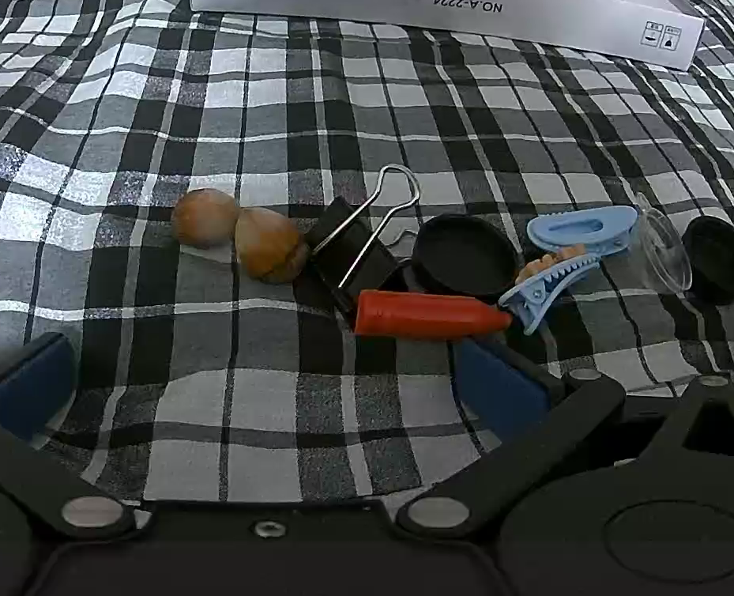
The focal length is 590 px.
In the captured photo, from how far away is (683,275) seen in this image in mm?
186

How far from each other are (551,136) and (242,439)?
0.18 metres

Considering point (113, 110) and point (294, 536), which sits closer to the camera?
point (294, 536)

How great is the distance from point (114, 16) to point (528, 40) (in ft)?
0.73

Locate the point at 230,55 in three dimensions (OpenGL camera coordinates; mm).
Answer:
(-60, 109, -245)

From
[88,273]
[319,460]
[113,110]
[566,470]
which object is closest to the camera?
[566,470]

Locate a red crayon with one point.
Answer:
(427, 314)

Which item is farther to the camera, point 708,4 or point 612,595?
point 708,4

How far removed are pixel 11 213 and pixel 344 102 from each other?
0.14 meters

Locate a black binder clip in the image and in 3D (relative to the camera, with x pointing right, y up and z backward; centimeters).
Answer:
(356,247), at (-0.3, 1.5, -17.7)

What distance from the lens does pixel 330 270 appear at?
0.17 metres

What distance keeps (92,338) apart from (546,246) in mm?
141

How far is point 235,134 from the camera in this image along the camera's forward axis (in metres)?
0.21

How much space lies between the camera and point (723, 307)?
0.18 meters

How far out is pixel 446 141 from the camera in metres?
0.23

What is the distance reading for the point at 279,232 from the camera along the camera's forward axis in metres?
0.16

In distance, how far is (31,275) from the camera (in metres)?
0.15

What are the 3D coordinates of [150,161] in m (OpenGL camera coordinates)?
(-0.077, 0.048, -0.196)

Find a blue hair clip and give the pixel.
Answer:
[562,266]

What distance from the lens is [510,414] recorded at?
119 millimetres
